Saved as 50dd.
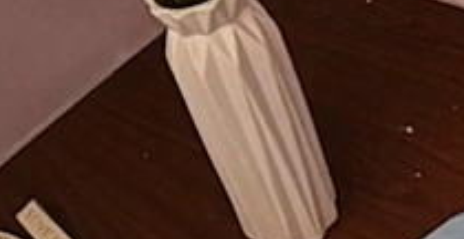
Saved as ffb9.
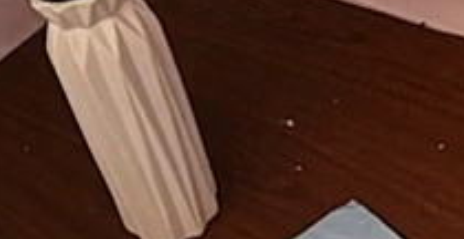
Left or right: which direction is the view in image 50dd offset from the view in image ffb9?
left
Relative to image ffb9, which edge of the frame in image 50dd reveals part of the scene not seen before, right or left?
left
